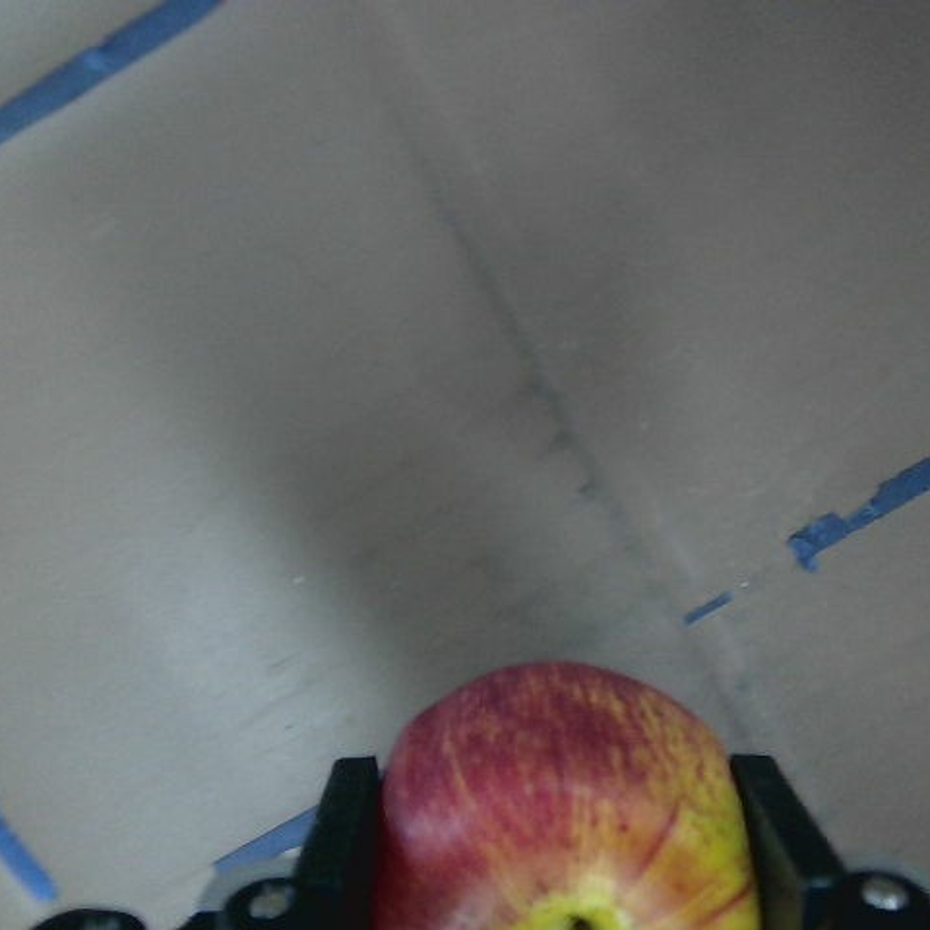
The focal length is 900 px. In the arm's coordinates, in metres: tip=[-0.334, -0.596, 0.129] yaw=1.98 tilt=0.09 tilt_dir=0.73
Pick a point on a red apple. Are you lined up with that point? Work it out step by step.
Red apple: at (560, 799)
Going straight down, the gripper lands at: (560, 790)
Offset right in the image ~ -0.003 m
Offset up in the image ~ 0.015 m
Image right, in the arm's axes = (cos(yaw), sin(yaw)) = (cos(1.98), sin(1.98)) = (-0.398, 0.917)
Image up, in the arm's axes = (-sin(yaw), cos(yaw)) = (-0.917, -0.398)
Move = offset right * image right + offset up * image up = -0.003 * (-0.398, 0.917) + 0.015 * (-0.917, -0.398) = (-0.013, -0.009) m
Goal = tip + move = (-0.334, -0.596) + (-0.013, -0.009) = (-0.347, -0.605) m
Distance to move = sqrt((-0.013)**2 + (-0.009)**2) = 0.016 m
Lined up (within 0.02 m)? 0.016 < 0.02, so yes
